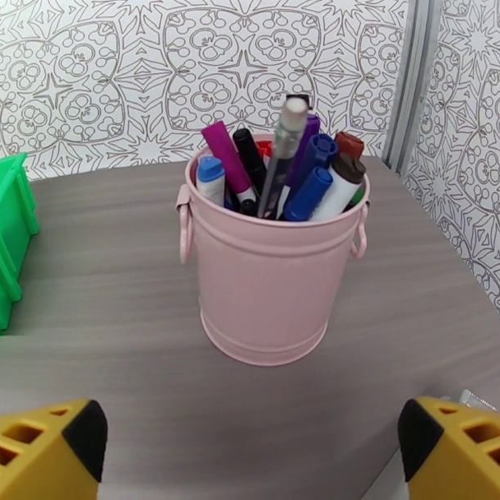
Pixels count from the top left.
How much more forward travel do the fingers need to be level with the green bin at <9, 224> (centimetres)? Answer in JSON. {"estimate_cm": 16.1}
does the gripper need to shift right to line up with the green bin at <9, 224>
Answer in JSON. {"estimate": false}
